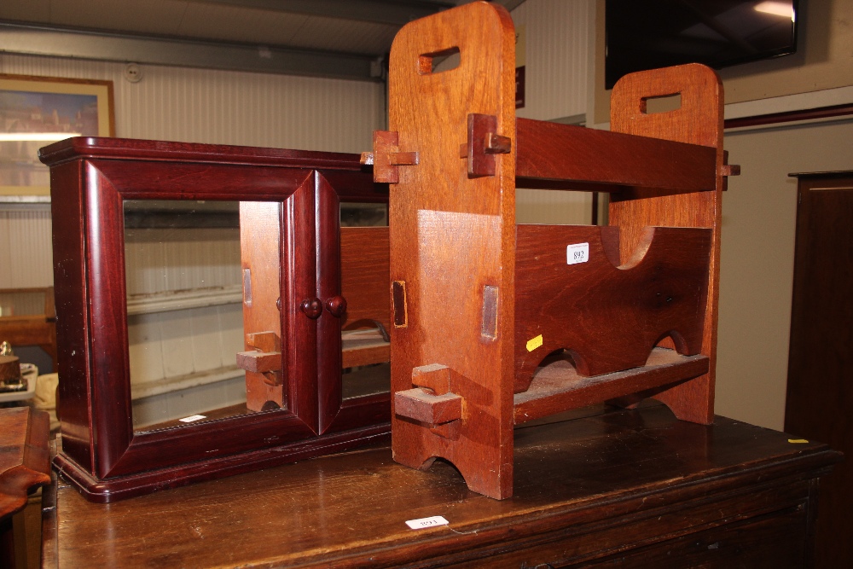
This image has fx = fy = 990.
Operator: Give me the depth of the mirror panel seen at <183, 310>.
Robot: ~1164 millimeters.
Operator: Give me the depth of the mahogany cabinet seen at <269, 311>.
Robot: ~1199 millimeters.
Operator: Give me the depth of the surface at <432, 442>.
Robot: ~1138 millimeters.
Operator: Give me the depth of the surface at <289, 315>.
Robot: ~1197 millimeters.
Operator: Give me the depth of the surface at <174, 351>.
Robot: ~1164 millimeters.
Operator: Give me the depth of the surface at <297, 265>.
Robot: ~1192 millimeters.
